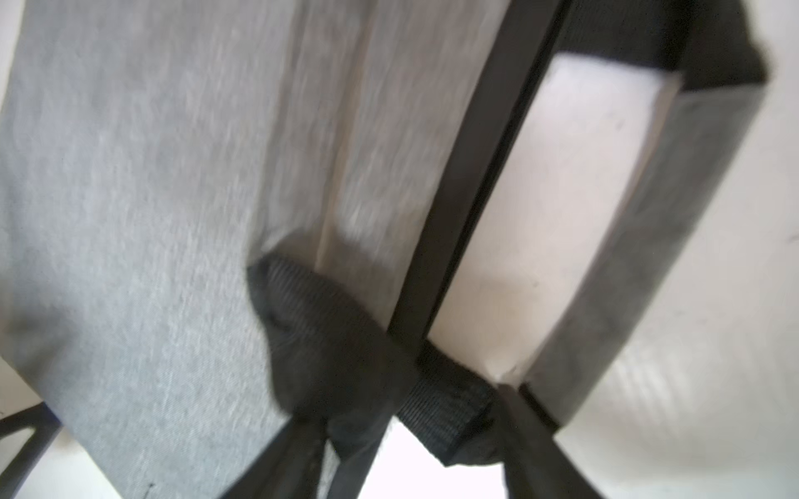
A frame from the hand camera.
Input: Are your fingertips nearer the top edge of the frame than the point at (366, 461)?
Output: yes
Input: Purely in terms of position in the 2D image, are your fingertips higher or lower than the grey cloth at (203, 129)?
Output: lower
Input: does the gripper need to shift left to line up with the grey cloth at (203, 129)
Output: yes
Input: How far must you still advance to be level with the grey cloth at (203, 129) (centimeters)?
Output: 4.2 cm
